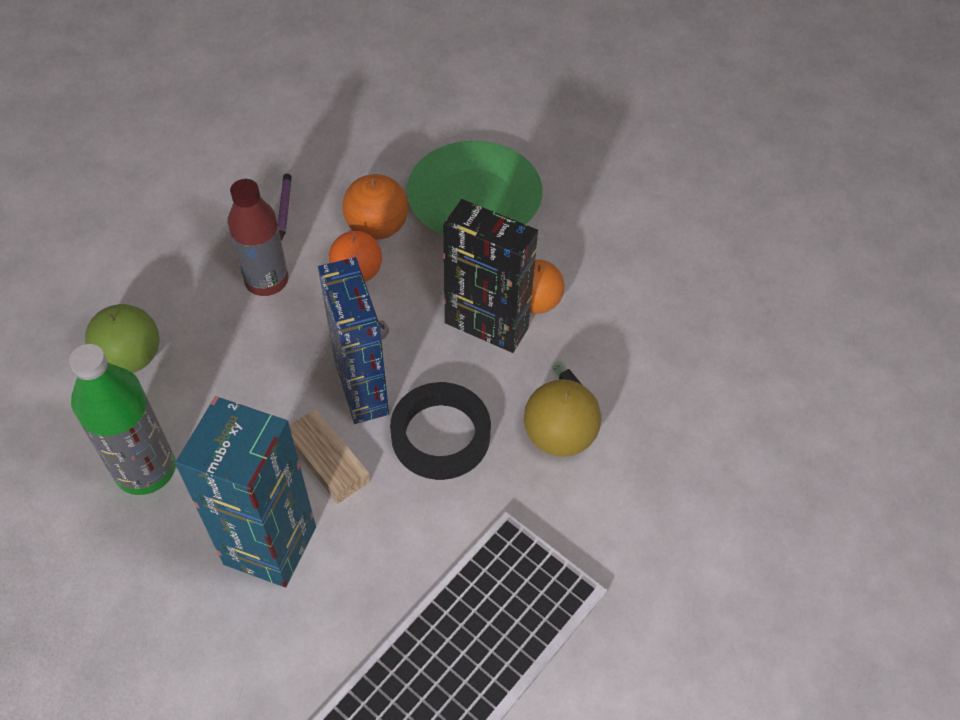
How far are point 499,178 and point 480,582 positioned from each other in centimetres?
55.1

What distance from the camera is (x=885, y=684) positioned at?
980mm

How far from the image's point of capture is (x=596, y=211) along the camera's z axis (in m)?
1.306

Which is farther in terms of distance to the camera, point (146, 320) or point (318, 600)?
point (146, 320)

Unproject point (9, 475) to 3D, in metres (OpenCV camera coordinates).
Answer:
(-0.492, 0.121, 1.085)

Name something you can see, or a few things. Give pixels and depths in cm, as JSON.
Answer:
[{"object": "bottle", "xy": [120, 422], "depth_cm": 96.2}]

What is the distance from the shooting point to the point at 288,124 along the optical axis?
1.381 m

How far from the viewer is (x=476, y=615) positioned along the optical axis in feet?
3.257

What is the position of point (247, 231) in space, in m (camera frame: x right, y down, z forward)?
(-0.253, -0.140, 1.129)

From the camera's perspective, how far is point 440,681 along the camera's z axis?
95.7 cm

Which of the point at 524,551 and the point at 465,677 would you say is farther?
the point at 524,551

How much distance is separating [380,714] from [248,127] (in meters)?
0.796

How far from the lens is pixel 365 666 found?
966 mm

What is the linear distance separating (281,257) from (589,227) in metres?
0.380

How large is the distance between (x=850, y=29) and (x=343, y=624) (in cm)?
112.0

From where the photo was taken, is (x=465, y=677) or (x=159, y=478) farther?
(x=159, y=478)

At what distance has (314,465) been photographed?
42.28 inches

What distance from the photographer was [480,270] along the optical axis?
1090 millimetres
